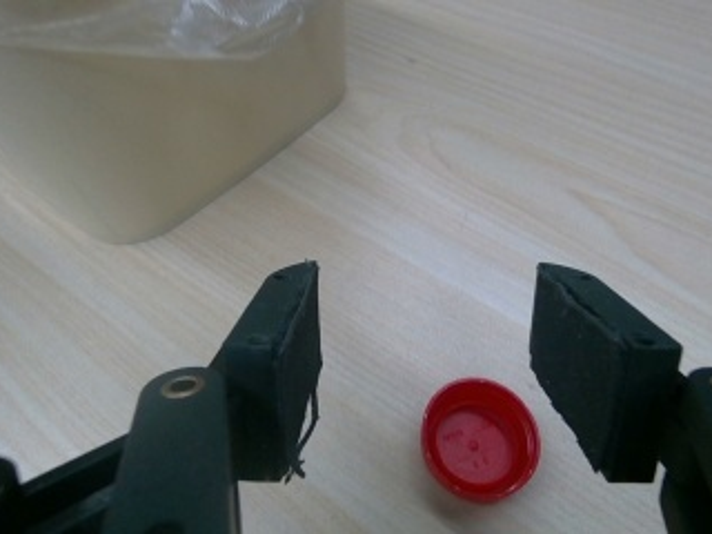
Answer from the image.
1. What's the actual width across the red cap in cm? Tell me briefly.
roughly 3.3 cm
